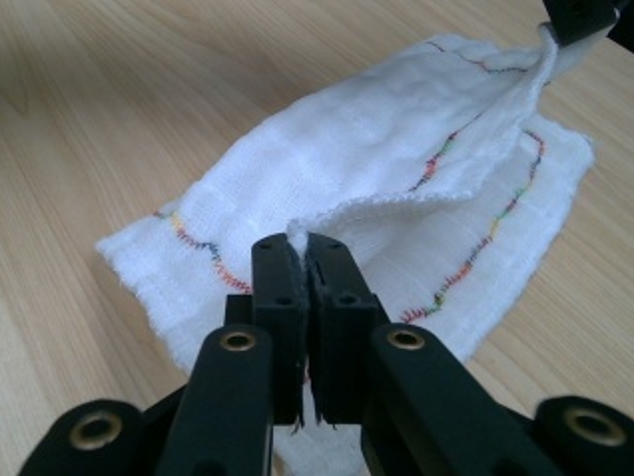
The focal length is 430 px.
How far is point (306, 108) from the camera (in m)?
0.238
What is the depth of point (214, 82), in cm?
26.0
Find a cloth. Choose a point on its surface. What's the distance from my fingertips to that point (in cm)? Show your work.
Where the fingertips would meet: at (294, 272), depth ~ 11.2 cm
Cloth: at (411, 164), depth ~ 22.9 cm
Forward = object depth - fingertip depth = 22.9 - 11.2 = 11.7 cm
Right of the fingertips ~ 7.2 cm
Down from the fingertips ~ -4.8 cm
Distance = sqrt(forward**2 + right**2 + down**2) = sqrt(11.7**2 + 7.2**2 + (-4.8)**2) = 14.6 cm
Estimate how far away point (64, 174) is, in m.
0.204
